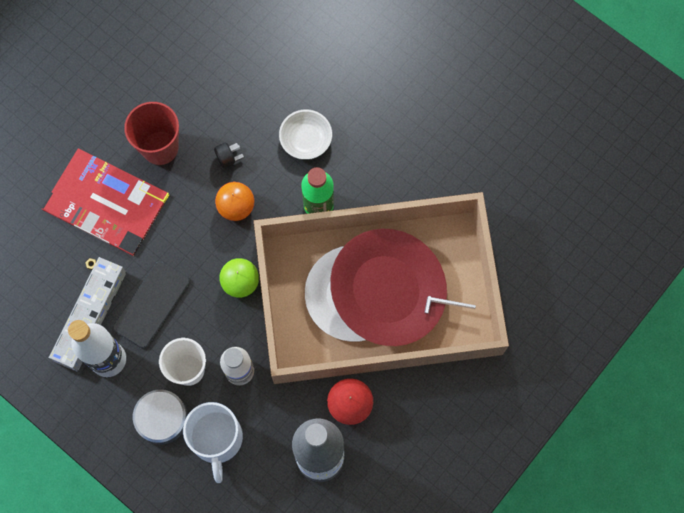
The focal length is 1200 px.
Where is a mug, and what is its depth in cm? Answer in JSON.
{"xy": [213, 434], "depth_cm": 194.0}
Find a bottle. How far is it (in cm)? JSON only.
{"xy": [97, 348], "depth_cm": 181.9}
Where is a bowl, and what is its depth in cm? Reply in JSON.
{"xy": [305, 134], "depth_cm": 208.1}
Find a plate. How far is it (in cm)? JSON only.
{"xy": [387, 287], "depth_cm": 198.0}
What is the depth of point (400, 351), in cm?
197.8
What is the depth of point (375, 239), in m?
1.99
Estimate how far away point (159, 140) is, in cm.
207.9
